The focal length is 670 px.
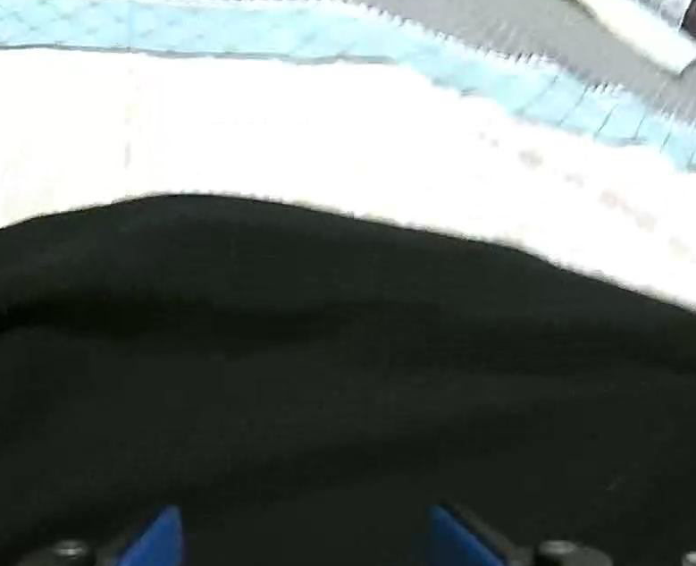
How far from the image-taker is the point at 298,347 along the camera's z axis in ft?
0.788

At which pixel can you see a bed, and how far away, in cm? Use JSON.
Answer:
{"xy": [208, 139], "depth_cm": 32.1}

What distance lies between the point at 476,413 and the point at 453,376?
0.057ft

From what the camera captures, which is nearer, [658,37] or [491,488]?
[491,488]

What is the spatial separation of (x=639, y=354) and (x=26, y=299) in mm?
268

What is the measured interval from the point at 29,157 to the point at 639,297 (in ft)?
0.996

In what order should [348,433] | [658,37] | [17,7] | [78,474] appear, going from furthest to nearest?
[658,37]
[17,7]
[348,433]
[78,474]

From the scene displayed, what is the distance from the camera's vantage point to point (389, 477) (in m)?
0.221

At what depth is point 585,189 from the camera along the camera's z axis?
395 mm

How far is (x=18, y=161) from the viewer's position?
0.274m

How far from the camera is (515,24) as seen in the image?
0.553 meters

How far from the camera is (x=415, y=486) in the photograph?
0.222m

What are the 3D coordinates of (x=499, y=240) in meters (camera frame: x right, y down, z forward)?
(0.076, -0.022, 0.328)

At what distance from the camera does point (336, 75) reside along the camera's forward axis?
386 mm

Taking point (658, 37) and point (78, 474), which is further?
point (658, 37)

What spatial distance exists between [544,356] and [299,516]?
0.437ft

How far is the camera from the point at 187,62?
363 millimetres

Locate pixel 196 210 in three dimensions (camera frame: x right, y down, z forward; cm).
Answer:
(-5.8, -2.8, 25.1)
